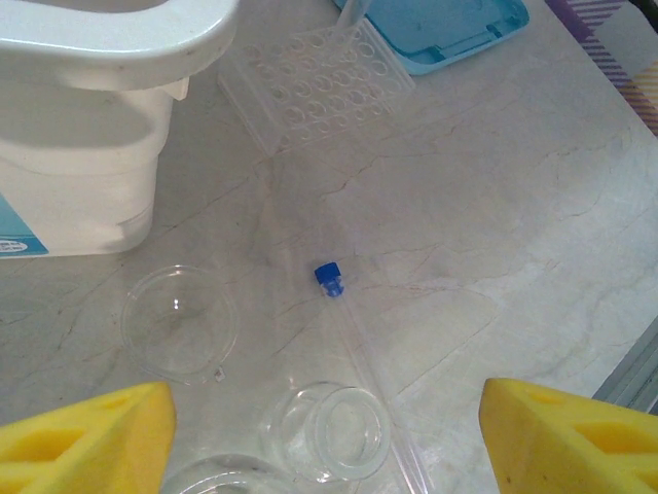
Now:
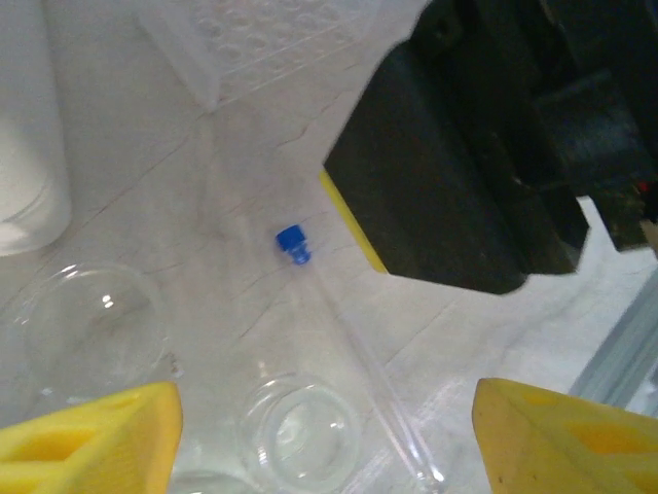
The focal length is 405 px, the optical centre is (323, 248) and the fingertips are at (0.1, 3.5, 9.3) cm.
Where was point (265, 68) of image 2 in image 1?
[317, 128]
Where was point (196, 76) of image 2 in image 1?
[263, 129]
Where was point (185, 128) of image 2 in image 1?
[247, 170]
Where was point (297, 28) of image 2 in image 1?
[346, 100]
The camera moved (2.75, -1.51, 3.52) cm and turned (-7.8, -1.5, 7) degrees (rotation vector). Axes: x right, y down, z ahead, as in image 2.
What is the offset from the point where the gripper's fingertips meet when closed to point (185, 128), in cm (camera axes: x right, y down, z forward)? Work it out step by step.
Match in image 1: (247, 170)
Lens distortion: small
Without the rotation = (247, 170) rotated by (7.8, 1.5, -7) degrees = (243, 121)
Parallax in x = 243 - 185 = 58 px
Pixels from centre = 243 - 323 = -80 px
Depth = (focal length * move right - pixels from centre * move ahead) / parallax = (405 * 2.75 - (-80) * 3.52) / 58 = (1113.75 - (-281.6)) / 58 = 1395.35 / 58 = 24.1 cm
Right of the camera = (x - centre x) * depth / focal length = (185 - 323) * 24.1 / 405 = -8.2 cm
Down from the camera = (y - centre y) * depth / focal length = (128 - 248) * 24.1 / 405 = -7.1 cm
Offset = (right, down, depth) - fingertips = (-8.2, -7.1, 24.1) - (0.1, 3.5, 9.3) = (-8.3, -10.6, 14.8) cm
Would closing now pinch that exact spot? no
